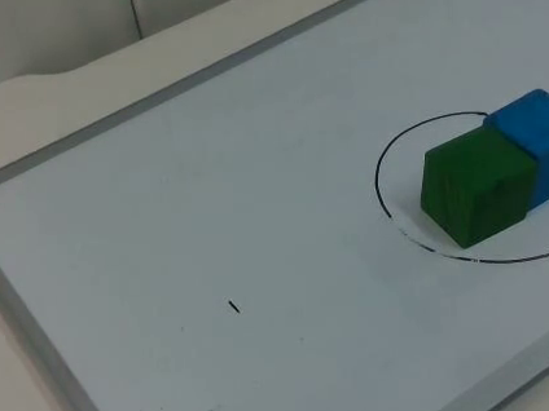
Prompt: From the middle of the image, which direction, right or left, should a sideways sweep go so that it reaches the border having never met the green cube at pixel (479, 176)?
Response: Left

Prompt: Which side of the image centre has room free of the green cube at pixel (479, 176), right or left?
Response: Left

